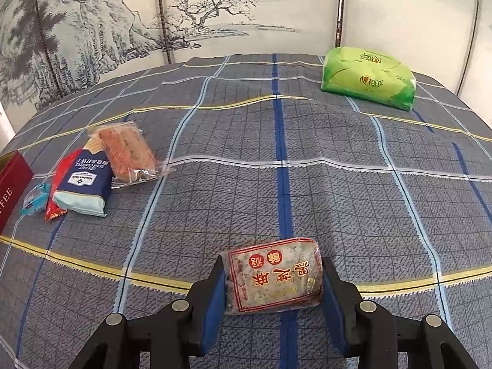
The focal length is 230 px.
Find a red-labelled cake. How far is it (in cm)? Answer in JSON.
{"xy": [274, 278], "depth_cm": 10.4}
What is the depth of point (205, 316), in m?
0.074
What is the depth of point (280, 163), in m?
0.191
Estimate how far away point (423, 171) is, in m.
0.188
